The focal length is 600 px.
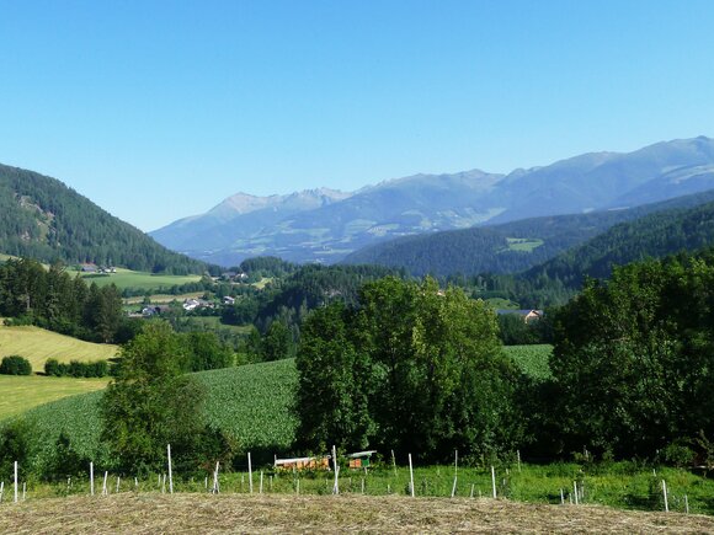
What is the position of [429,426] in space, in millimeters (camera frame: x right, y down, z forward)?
(4614, 10256, 39222)

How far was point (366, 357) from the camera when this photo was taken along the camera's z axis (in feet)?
137

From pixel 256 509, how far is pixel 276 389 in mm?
58899

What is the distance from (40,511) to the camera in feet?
65.7

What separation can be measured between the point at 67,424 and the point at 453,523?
58.8 meters

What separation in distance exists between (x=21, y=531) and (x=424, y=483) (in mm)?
18807

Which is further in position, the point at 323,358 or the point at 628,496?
the point at 323,358

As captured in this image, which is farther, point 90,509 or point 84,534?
point 90,509

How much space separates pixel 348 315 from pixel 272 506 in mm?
25802

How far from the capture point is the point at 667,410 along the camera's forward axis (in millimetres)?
38471

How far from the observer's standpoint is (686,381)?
3912cm

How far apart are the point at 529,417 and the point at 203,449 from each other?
21.5 m

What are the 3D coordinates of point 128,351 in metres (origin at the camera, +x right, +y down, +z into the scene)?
(-14.95, 5.49, 38.69)

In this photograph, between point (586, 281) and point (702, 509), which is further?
point (586, 281)

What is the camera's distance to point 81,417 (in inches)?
2630

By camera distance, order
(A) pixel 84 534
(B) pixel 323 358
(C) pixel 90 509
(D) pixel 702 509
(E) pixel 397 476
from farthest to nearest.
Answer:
1. (B) pixel 323 358
2. (E) pixel 397 476
3. (D) pixel 702 509
4. (C) pixel 90 509
5. (A) pixel 84 534

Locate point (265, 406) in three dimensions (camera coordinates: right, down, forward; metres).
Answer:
(-10.29, 15.57, 66.96)

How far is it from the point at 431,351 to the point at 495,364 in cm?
552

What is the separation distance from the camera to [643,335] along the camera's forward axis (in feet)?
134

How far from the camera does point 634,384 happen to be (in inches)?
1540

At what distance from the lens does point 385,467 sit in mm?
38093

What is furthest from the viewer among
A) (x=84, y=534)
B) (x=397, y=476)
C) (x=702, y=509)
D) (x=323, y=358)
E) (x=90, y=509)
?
(x=323, y=358)

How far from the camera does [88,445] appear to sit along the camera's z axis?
53.6m
